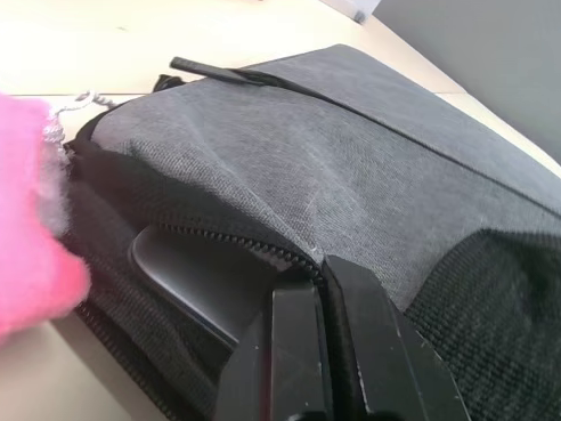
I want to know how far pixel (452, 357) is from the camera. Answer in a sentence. The distance from the camera to pixel (452, 357) is 8.8 cm.
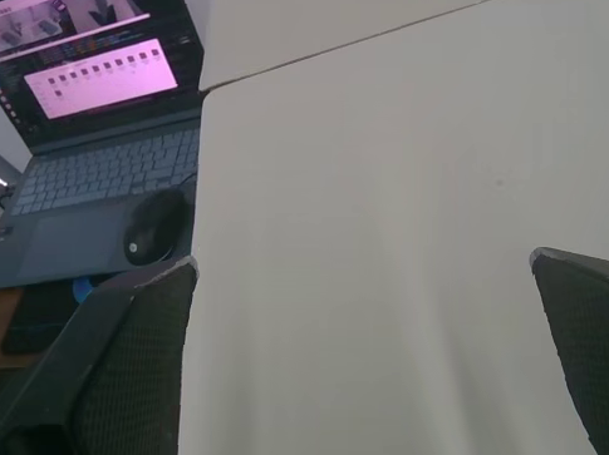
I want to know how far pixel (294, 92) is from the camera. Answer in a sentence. The distance from the camera to pixel (294, 92) is 29.0 cm.
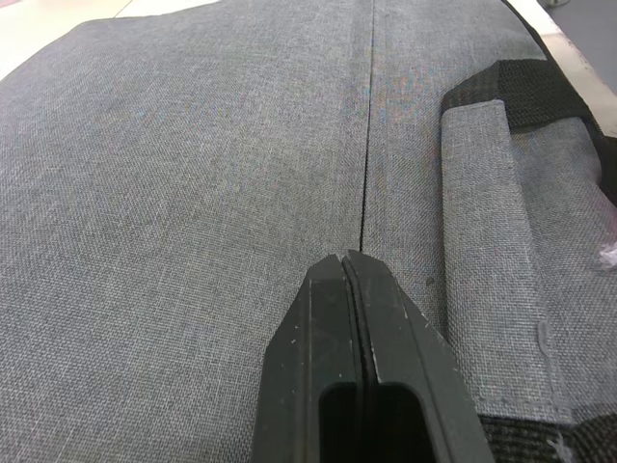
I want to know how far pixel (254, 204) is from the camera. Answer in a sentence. The distance from the camera to pixel (254, 204) is 10.9 cm.
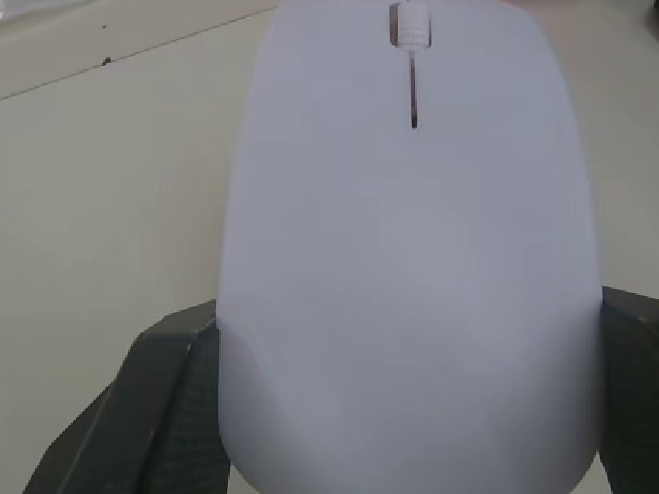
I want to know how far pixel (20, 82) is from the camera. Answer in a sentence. The distance from the camera to pixel (20, 82) is 25.7 cm.
